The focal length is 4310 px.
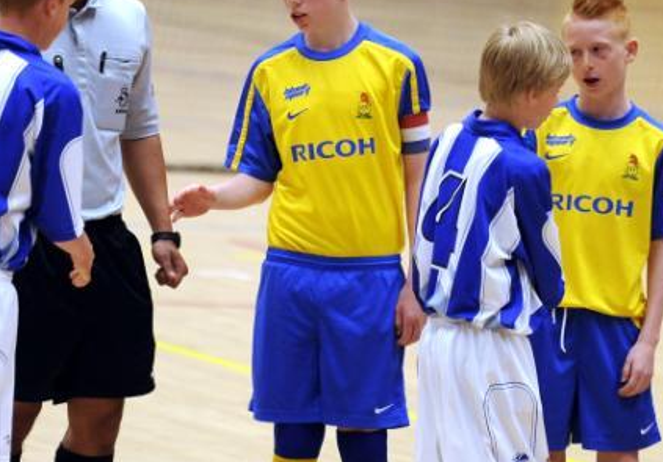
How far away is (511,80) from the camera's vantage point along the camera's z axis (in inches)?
429

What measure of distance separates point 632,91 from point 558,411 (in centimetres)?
2918

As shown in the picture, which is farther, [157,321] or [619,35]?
[157,321]

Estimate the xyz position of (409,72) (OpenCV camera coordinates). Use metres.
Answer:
(0.22, -0.44, 11.93)

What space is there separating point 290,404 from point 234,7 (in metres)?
37.3

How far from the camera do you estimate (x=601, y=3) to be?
12075mm

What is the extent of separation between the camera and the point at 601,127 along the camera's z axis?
482 inches

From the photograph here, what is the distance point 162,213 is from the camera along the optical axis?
39.6 ft

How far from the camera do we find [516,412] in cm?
1088

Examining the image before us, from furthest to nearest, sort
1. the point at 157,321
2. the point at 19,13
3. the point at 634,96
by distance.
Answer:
the point at 634,96
the point at 157,321
the point at 19,13

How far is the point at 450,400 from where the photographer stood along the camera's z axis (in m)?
10.8

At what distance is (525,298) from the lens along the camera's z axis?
10943mm

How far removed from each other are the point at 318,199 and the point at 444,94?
1048 inches

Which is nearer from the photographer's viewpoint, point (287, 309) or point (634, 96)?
point (287, 309)

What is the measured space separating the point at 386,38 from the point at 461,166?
48.5 inches

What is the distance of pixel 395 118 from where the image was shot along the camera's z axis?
11.9 metres

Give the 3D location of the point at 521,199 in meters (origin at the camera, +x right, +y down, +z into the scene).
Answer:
(0.48, -0.08, 10.81)

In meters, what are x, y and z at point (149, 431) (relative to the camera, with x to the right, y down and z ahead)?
(-0.72, 0.80, 17.14)

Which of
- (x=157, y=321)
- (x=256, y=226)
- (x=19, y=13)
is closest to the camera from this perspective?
(x=19, y=13)

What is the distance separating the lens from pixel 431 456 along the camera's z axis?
10948 mm

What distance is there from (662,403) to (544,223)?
343 inches

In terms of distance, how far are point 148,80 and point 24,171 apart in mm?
1720
